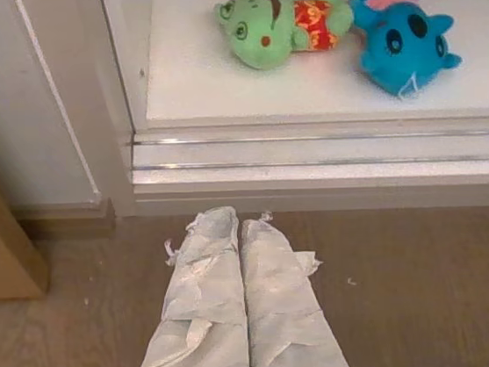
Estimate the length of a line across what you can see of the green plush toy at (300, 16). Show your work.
Physical span ≈ 17.8 cm
Opposite edges: (229, 40), (346, 1)
Span in pixels = √((346 - 229)² + (40 - 1)²) = 123 px
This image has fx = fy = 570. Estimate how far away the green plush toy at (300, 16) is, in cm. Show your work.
Depth = focal length · physical span / span in pixels = 570 · 17.8 / 123 = 82.5 cm
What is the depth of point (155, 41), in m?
0.889
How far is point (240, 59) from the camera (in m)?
0.860
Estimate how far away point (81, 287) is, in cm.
81.3
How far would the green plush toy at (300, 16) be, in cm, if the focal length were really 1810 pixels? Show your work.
Depth = focal length · physical span / span in pixels = 1810 · 17.8 / 123 = 261.9 cm
